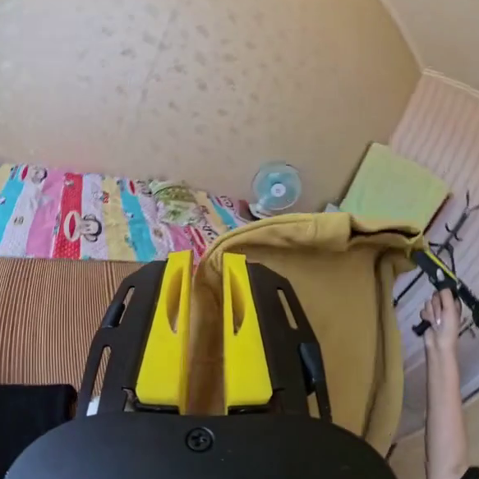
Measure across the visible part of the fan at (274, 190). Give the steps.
Actual size ~ 38.1 cm
Opposite edges: (253, 190), (301, 190)
Size in pixels = 301 - 253 = 48 px
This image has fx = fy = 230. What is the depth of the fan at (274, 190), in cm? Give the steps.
Distance = focal length * actual size / size in pixels = 230 * 38.1 / 48 = 182.6 cm
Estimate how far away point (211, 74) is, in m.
1.270
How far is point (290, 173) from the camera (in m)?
1.620
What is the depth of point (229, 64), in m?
1.248
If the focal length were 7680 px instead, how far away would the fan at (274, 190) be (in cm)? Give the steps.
Distance = focal length * actual size / size in pixels = 7680 * 38.1 / 48 = 6096.0 cm
